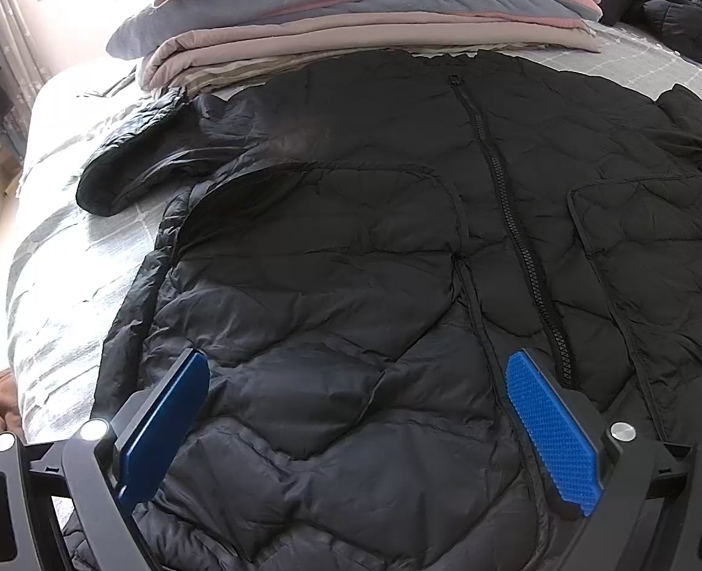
### If you stretched a string from the spot at pixel (597, 236) straight to the large black quilted jacket at pixel (389, 228), how long would it be? I need it in cm.
About 16.5 centimetres apart.

### What's the range from the camera to the large black quilted jacket at pixel (389, 228)? I need it in cm.
Around 25.2 centimetres.

### Does the spot at pixel (418, 225) or the spot at pixel (496, 421) sit farther from the camera?
It's the spot at pixel (418, 225).

### The spot at pixel (339, 533) — depth? I need it in cm.
It's 12.9 centimetres away.

